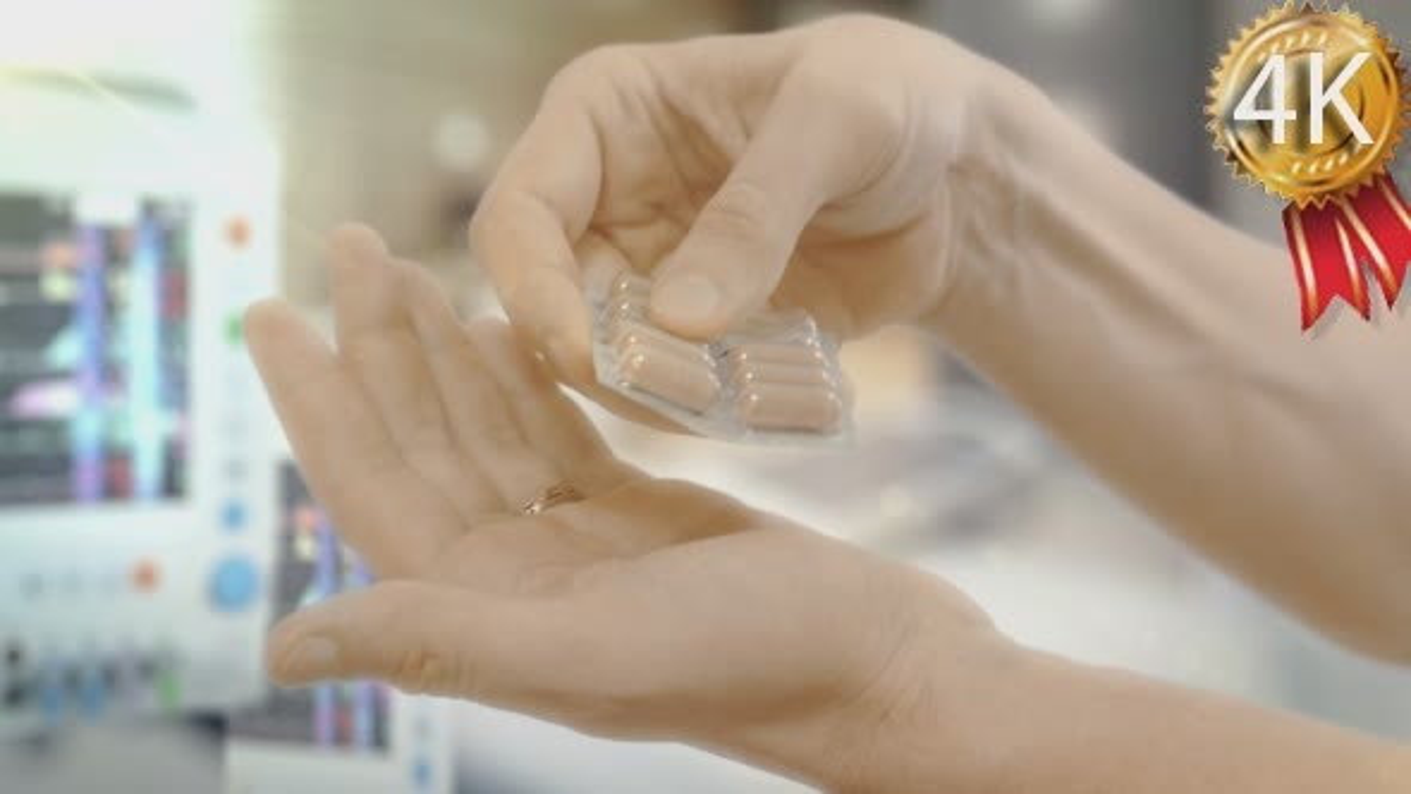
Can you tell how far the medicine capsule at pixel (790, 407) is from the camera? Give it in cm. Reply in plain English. I'd estimate 47.2 centimeters.
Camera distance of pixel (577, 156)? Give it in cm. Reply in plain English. The depth is 50.2 centimeters.
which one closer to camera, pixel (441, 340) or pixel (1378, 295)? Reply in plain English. Pixel (441, 340) is closer.
